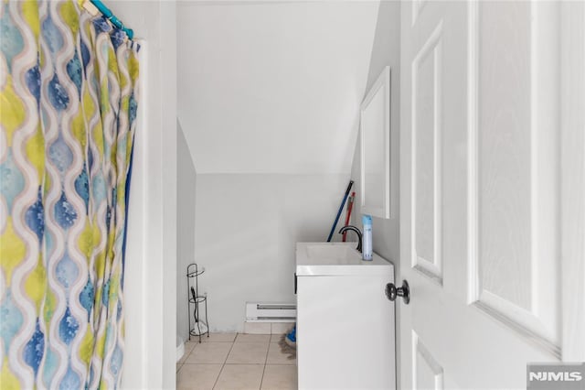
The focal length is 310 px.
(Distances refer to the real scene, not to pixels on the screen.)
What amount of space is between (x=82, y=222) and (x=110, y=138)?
0.99ft

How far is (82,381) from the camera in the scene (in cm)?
91

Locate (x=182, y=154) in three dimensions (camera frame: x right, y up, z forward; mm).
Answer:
(-854, 315, 2434)

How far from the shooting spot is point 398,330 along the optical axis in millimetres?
1357

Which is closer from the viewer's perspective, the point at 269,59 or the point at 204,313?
the point at 269,59

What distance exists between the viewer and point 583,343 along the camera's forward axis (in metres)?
0.33

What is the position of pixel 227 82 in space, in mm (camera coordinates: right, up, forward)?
(-444, 760, 2133)

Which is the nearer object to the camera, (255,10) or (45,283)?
(45,283)

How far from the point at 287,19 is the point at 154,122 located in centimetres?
111

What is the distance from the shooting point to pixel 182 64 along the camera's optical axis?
2061mm

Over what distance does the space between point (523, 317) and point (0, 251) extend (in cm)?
101

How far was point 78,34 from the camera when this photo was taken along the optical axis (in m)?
0.94

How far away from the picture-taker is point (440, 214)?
2.23 feet

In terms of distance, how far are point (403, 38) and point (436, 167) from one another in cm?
45

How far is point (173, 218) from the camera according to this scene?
1282mm

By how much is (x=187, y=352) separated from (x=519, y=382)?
91.8 inches

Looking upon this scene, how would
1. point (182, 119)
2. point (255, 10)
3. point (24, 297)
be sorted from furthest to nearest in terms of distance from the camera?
point (182, 119)
point (255, 10)
point (24, 297)

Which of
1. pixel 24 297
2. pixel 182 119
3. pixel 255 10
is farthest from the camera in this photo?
pixel 182 119

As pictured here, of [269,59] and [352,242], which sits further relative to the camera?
[352,242]

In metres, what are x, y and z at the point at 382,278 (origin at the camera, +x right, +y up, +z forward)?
(0.41, -0.38, 1.42)

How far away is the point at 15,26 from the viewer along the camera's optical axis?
744 millimetres

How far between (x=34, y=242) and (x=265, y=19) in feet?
5.39

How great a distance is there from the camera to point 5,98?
2.35ft
